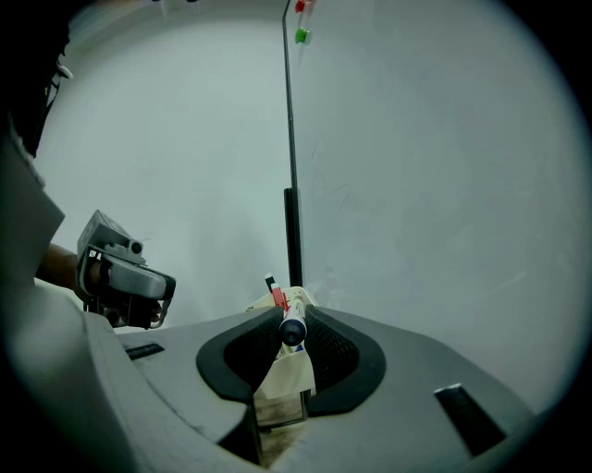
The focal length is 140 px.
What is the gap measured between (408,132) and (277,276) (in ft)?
2.296

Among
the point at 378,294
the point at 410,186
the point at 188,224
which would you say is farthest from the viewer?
the point at 188,224

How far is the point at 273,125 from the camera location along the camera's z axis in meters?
0.579

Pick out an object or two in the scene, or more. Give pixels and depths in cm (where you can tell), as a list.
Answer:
- cream holder (287, 375)
- black stand pole (290, 139): 20.3 cm
- red cap (277, 298): 19.6 cm
- whiteboard marker (292, 332): 8.4 cm

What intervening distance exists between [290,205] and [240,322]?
0.613 ft

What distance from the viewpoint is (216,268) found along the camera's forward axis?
58.2cm

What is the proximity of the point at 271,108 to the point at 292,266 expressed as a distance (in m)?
0.785

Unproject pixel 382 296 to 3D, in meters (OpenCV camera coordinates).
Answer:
(0.048, 0.034, 0.068)

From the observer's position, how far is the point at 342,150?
0.295 ft

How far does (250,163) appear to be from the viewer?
575 mm

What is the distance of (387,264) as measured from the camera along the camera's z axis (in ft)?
0.214

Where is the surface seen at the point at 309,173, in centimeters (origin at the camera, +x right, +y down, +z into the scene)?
(1.5, -7.4, 15.5)

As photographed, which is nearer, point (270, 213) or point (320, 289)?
point (320, 289)

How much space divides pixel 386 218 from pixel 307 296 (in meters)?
0.171

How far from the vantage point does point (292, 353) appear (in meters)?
0.125

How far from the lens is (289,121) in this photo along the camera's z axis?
19.6 centimetres

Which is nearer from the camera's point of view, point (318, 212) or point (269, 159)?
point (318, 212)

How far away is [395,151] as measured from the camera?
2.03 inches
